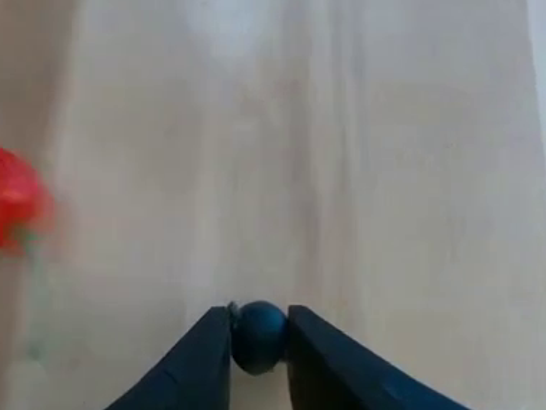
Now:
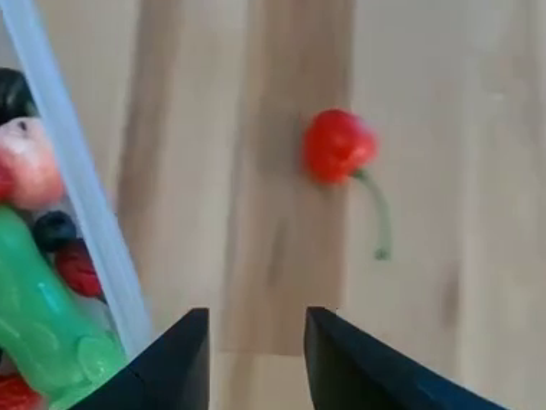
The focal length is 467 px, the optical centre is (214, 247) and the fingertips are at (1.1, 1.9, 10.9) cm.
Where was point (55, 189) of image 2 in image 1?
out of view
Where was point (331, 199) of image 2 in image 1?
[5, 274]
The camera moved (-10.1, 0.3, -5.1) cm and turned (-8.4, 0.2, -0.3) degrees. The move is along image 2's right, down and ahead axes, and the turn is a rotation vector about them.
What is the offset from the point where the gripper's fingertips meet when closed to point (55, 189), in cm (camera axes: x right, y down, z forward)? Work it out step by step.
Match in image 1: out of view, so can't triangulate
Estimated depth ~ 13.5 cm
Right of the camera = (x - centre x) * depth / focal length = (55 - 214) * 13.5 / 467 = -4.6 cm
Down from the camera = (y - centre y) * depth / focal length = (189 - 247) * 13.5 / 467 = -1.7 cm
From the fingertips = (right, down, depth) - fingertips = (-4.6, -1.7, 13.5) - (1.1, 1.9, 10.9) = (-5.7, -3.6, 2.6) cm
Is that point where the fingertips would close? no
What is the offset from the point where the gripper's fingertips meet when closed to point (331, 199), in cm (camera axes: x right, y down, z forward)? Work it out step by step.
Match in image 1: (5, 274)
Lens distortion: small
Without the rotation = (5, 274) rotated by (8.4, -0.2, 0.3) degrees = (3, 204)
Parallax in x = 3 - 331 = -328 px
Pixels from centre = 3 - 214 = -211 px
Depth = (focal length * move right - pixels from centre * move ahead) / parallax = (467 * (-10.1) - (-211) * (-5.1)) / (-328) = (-4716.7 - 1076.1) / (-328) = -5792.8 / (-328) = 17.7 cm
Right of the camera = (x - centre x) * depth / focal length = (331 - 214) * 17.7 / 467 = 4.4 cm
Down from the camera = (y - centre y) * depth / focal length = (199 - 247) * 17.7 / 467 = -1.8 cm
From the fingertips = (right, down, depth) - fingertips = (4.4, -1.8, 17.7) - (1.1, 1.9, 10.9) = (3.3, -3.7, 6.8) cm
Is that point where the fingertips would close? no
